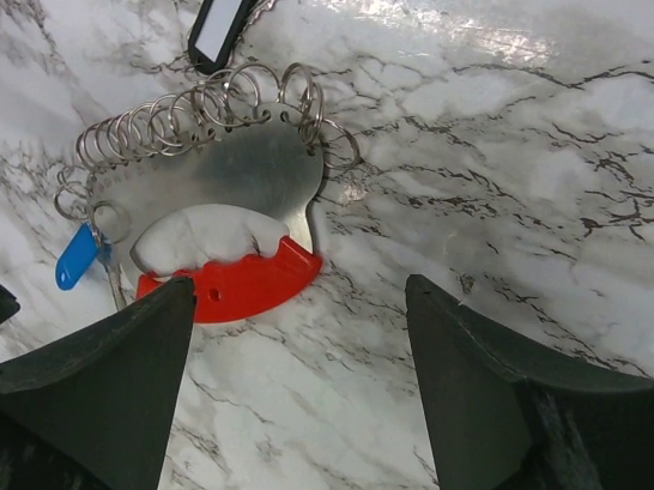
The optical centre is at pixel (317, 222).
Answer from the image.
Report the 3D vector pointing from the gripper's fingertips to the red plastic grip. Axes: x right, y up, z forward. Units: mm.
(-32, -12, 66)
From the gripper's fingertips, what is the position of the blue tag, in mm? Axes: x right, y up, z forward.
(-128, 2, 116)
